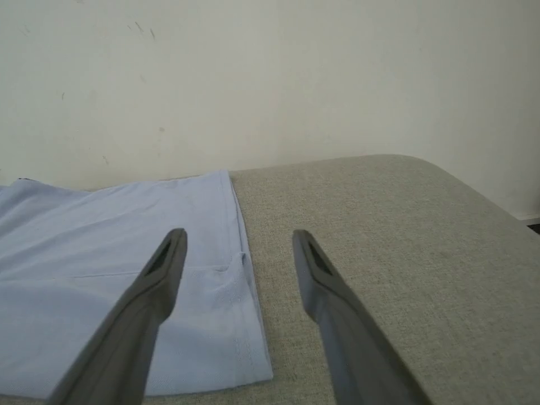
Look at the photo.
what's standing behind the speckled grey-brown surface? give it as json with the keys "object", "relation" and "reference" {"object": "wall", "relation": "behind", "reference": "speckled grey-brown surface"}
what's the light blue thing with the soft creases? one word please cloth
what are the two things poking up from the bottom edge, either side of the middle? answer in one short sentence they're the two grey fingers of the gripper.
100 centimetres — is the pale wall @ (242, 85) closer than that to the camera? yes
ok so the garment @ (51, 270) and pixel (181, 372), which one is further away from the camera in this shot the garment @ (51, 270)
